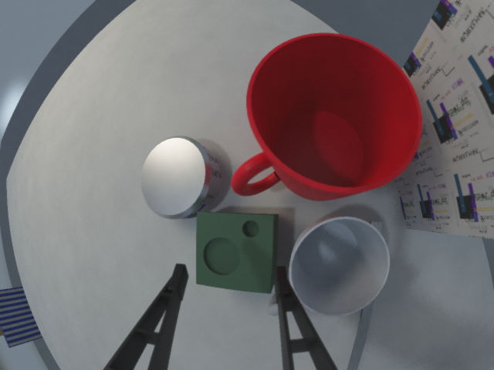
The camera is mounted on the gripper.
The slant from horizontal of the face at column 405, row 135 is 90°.
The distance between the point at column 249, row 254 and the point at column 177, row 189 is 9.1 centimetres.
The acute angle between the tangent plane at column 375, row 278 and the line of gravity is 1°.
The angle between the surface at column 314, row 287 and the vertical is 6°.
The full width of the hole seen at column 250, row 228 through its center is 1.4 centimetres.
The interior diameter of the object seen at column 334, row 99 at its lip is 9.3 centimetres.
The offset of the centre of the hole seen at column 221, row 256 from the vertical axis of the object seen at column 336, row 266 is 9.2 centimetres.
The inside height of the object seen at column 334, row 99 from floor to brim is 10.5 centimetres.
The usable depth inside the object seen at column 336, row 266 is 6.5 centimetres.
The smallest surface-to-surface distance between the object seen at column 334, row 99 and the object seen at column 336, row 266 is 1.2 centimetres.
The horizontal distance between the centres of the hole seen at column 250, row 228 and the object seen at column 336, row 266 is 7.2 centimetres.
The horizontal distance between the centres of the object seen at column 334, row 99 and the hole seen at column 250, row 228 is 9.3 centimetres.
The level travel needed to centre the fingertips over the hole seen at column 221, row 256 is 2.5 centimetres.
